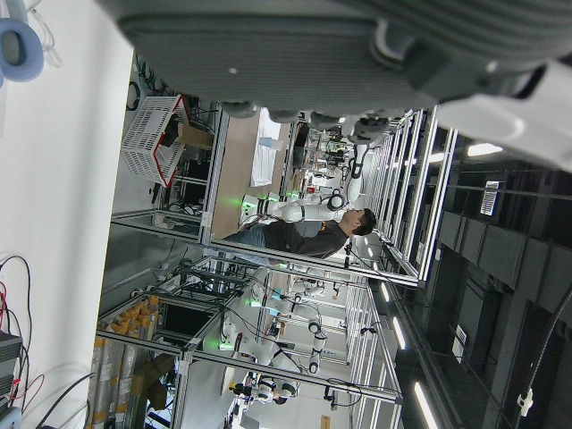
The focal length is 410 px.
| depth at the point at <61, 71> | 89.0 centimeters |
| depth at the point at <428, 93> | 9.2 centimeters |
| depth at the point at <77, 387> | 107.2 centimeters |
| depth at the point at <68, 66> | 90.1 centimeters |
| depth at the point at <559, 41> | 7.5 centimeters |
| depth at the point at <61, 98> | 90.1 centimeters |
